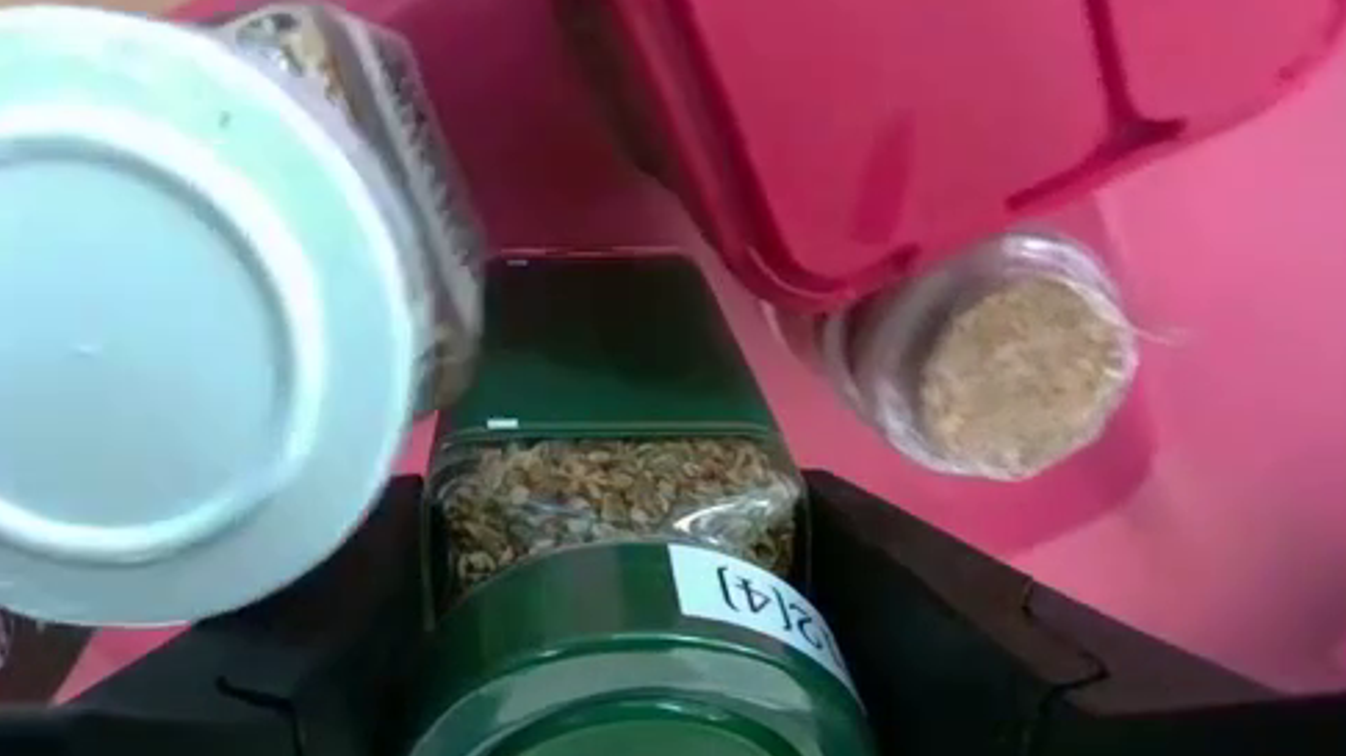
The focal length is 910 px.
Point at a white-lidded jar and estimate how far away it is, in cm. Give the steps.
Location: (76, 294)
Edges: (114, 11), (121, 623)
Size in the image = sqrt((121 - 114)^2 + (623 - 11)^2) = 612 px
Actual size ≈ 4.5 cm
Depth = focal length * actual size / size in the image = 910 * 4.5 / 612 = 6.7 cm
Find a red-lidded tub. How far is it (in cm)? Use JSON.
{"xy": [962, 45], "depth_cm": 8.4}
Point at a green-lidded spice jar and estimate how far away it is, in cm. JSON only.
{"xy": [627, 707], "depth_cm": 7.0}
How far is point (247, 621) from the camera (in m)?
0.070
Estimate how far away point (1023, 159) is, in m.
0.088
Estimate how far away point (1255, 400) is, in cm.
19.7
